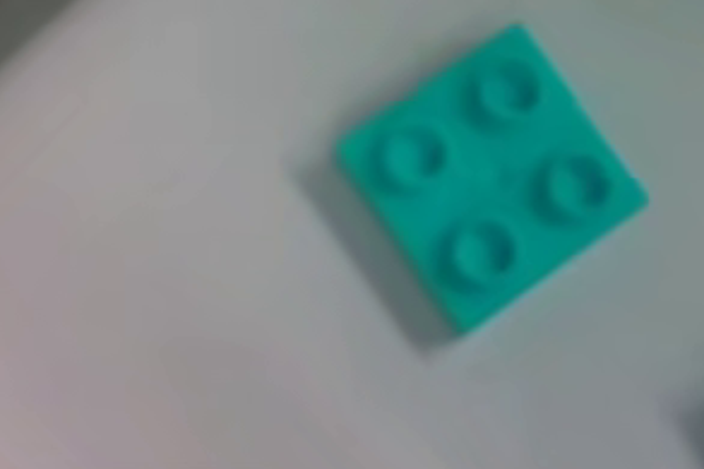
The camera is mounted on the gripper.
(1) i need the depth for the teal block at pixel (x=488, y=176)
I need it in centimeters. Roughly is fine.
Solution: around 20cm
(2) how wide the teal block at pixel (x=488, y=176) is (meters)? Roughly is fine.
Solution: around 0.03m
